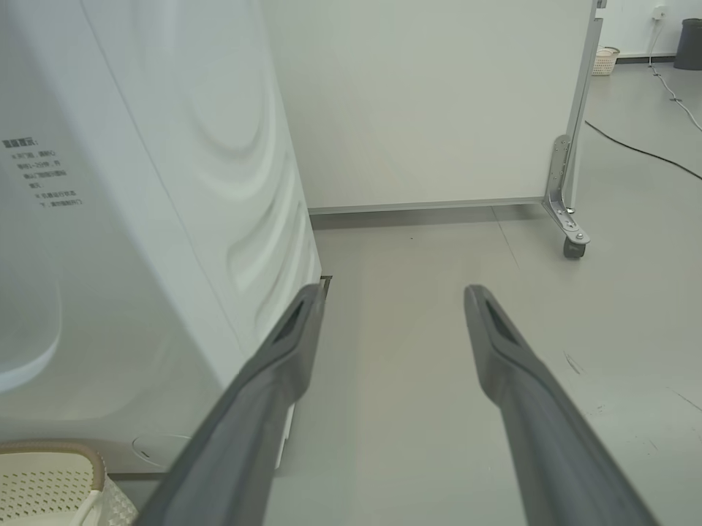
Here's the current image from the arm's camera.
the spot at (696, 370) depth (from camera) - 53.1cm
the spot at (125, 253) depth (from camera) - 26.9cm
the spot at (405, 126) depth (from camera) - 82.6cm
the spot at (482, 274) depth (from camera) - 81.0cm
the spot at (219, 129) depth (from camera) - 40.5cm
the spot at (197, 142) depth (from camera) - 35.5cm
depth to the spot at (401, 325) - 72.0cm
